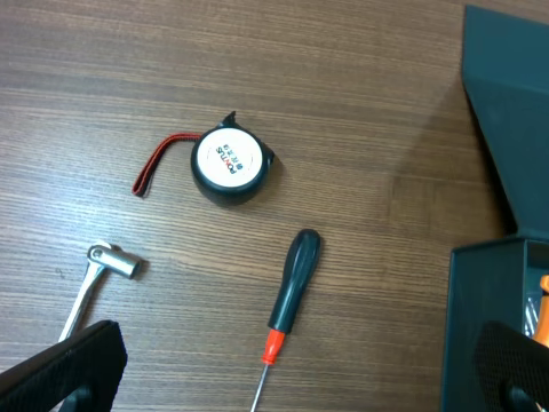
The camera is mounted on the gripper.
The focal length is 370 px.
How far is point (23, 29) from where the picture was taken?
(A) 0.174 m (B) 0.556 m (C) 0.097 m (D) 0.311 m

D

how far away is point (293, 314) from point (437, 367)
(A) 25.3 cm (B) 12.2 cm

B

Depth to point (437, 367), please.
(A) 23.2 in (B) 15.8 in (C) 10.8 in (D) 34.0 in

C

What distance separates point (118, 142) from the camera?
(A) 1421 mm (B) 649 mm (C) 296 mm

C

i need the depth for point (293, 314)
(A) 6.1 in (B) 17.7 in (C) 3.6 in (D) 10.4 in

D

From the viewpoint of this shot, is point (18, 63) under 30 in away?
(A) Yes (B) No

A

